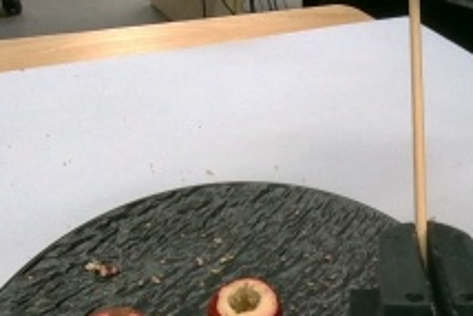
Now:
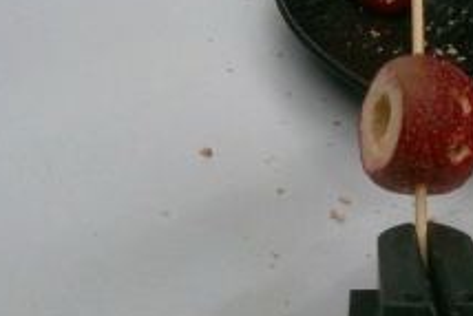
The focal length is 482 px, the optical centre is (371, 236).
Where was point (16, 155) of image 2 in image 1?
out of view
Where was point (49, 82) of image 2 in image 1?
out of view
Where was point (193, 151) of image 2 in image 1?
out of view
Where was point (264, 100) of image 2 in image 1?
out of view
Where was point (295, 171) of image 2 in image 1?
out of view
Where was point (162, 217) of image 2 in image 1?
out of view
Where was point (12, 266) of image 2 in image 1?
out of view
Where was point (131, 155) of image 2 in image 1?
out of view
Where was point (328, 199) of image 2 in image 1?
out of view
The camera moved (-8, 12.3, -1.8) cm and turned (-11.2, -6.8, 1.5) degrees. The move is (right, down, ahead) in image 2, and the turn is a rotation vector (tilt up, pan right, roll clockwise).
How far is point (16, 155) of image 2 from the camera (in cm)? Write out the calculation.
Same point in image 1: out of view, so can't triangulate
Estimated depth ≈ 16.5 cm
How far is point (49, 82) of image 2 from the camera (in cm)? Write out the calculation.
Same point in image 1: out of view, so can't triangulate
Estimated depth ≈ 18.7 cm
